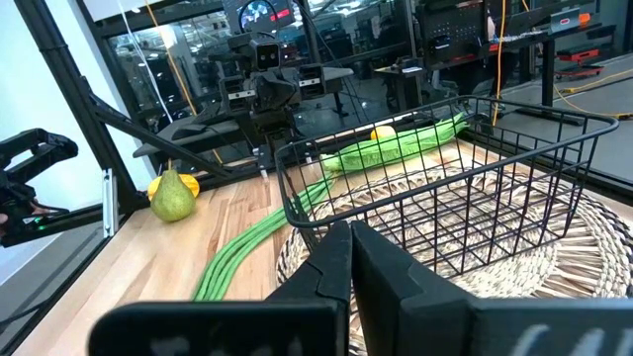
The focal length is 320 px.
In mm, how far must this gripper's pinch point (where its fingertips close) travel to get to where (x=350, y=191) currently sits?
423

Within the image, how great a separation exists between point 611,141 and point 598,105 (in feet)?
2.88

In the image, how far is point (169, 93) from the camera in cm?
336.6

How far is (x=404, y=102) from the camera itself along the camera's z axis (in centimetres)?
257.0

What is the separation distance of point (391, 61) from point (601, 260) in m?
3.54

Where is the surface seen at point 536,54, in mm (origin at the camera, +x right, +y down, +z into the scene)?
(2306, -1320, 3427)

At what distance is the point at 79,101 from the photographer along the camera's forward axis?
2.007 feet

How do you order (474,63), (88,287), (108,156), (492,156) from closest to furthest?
(88,287) → (492,156) → (108,156) → (474,63)

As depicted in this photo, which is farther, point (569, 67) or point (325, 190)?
point (569, 67)

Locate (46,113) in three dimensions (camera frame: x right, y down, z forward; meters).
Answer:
(-2.171, -0.503, 2.495)

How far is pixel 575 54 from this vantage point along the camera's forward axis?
3536 mm

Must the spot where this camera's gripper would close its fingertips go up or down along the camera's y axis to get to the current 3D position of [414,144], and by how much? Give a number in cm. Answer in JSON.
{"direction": "up", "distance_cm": 7.8}

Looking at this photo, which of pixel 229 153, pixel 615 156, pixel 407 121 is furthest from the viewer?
pixel 615 156

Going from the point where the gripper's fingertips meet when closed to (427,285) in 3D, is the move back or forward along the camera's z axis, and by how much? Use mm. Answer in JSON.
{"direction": "back", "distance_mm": 47}

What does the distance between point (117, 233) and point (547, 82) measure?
10.838 ft

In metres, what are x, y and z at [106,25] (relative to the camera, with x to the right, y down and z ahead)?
(-2.060, -1.445, 3.017)

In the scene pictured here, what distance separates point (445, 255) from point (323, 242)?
0.928 ft

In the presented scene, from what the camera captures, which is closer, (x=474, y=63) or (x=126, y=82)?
(x=474, y=63)

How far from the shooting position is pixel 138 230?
0.60m

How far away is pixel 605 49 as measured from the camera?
11.804 ft

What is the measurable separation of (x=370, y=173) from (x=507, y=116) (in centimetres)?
305.5

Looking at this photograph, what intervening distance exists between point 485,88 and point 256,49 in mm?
3003

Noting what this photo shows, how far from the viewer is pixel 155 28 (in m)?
3.15

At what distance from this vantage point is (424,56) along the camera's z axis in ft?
7.20

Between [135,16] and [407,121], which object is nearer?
[407,121]

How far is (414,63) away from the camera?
93.24 inches

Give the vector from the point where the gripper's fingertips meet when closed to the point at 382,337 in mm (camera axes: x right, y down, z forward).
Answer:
(2, 16, -40)
